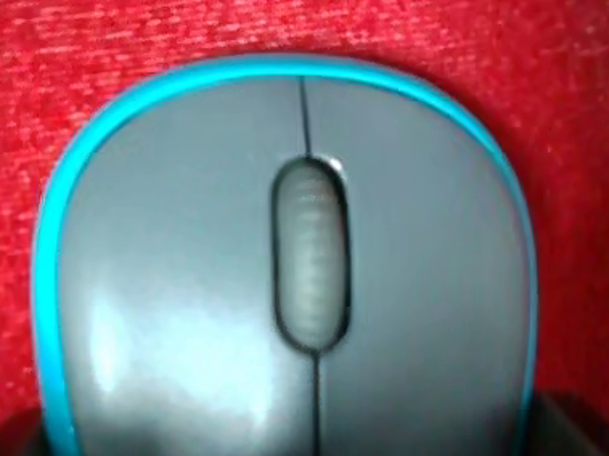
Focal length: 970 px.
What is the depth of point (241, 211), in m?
0.100
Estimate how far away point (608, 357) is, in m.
0.132
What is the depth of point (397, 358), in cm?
10.1
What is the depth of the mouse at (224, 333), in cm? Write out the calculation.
True size ~ 5.4 cm
Opposite edges: (34, 333), (535, 333)
Apparent size = 535 - 34 = 501 px
Depth = focal length * true size / apparent size = 970 * 5.4 / 501 = 10.5 cm
